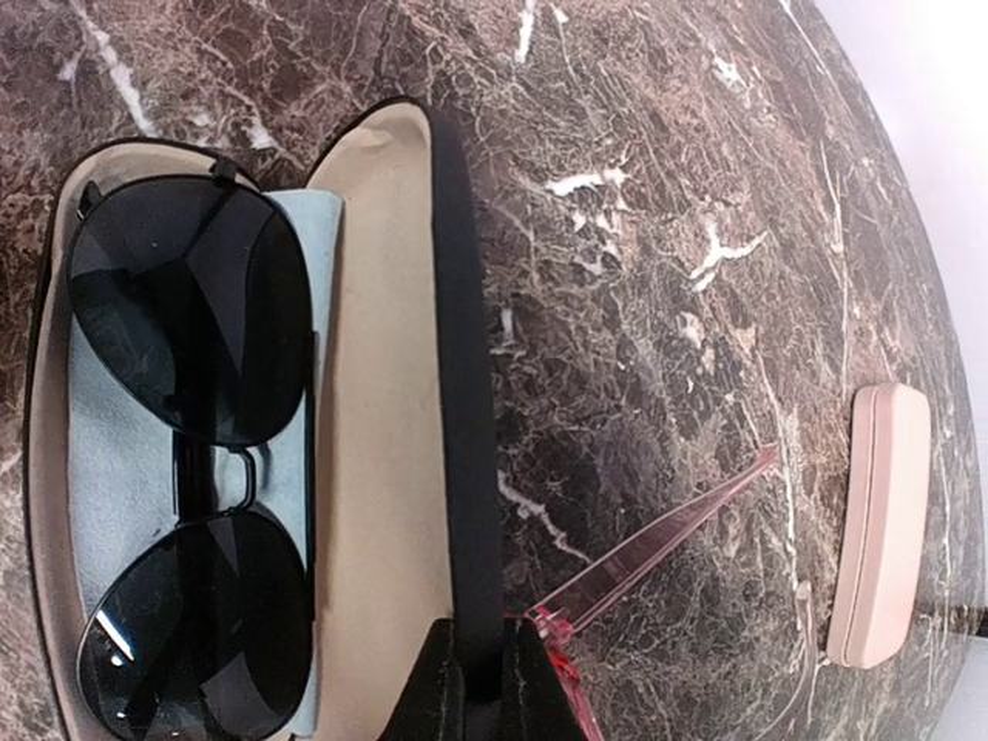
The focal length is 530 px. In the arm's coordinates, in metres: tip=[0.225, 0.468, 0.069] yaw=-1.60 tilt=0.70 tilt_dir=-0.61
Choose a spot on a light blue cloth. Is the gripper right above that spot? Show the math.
Light blue cloth: at (121, 513)
Going straight down, the gripper lands at: (401, 575)
Offset right in the picture ≈ -0.073 m
Offset up in the picture ≈ 0.021 m
Picture right, in the arm's axes = (cos(yaw), sin(yaw)) = (cos(-1.60), sin(-1.60)) = (-0.029, -1.000)
Picture up, in the arm's axes = (-sin(yaw), cos(yaw)) = (1.000, -0.029)
Move = offset right × picture right + offset up × picture up = -0.073 × (-0.029, -1.000) + 0.021 × (1.000, -0.029) = (0.023, 0.072) m
New position = tip + move = (0.225, 0.468) + (0.023, 0.072) = (0.248, 0.540) m
Length of the move = √(0.023² + 0.072²) = 0.076 m
Lined up (within 0.02 m)? 0.076 ≥ 0.02, so no
